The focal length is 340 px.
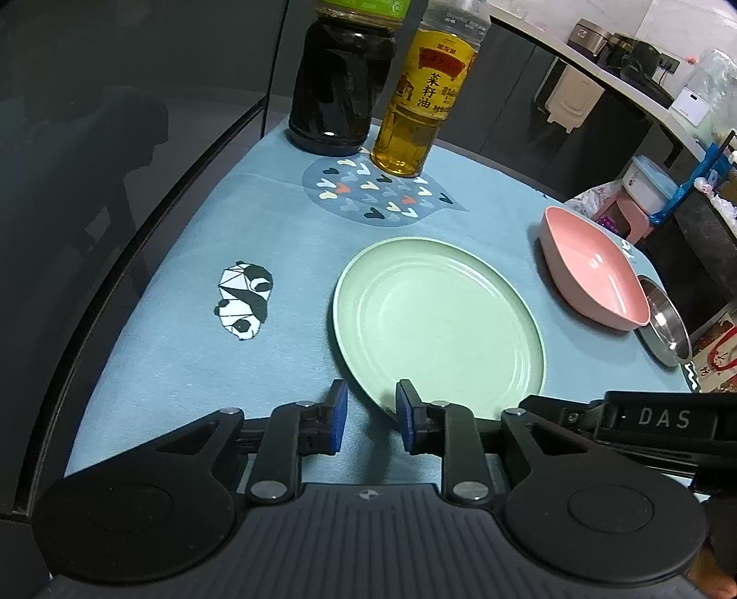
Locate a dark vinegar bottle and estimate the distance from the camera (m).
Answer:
(341,88), 0.233 m

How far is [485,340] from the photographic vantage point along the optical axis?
0.661ft

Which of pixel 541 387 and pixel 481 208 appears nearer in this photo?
pixel 541 387

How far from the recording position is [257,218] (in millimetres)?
216

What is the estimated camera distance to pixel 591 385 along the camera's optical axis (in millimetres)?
214

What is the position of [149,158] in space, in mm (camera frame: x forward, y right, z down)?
(261, -210, -145)

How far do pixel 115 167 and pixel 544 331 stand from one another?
36.6cm

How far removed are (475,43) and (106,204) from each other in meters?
0.32

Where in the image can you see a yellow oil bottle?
[422,102]

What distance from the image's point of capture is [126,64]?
0.16 metres

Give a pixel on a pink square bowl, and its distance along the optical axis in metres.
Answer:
(594, 272), 0.298 metres

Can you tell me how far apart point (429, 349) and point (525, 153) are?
4.722 ft

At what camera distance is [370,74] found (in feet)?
0.75

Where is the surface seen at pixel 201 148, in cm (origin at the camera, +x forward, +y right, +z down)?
(36.7, -21.1, -20.3)

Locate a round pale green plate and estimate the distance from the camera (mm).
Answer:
(438,318), 204 mm

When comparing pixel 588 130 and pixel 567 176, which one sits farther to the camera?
pixel 567 176

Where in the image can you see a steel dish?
(666,323)

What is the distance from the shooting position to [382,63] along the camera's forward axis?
22.6 cm

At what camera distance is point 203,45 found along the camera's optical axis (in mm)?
257

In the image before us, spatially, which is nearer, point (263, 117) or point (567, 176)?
point (263, 117)

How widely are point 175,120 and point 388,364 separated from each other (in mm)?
327

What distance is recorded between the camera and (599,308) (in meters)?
0.23
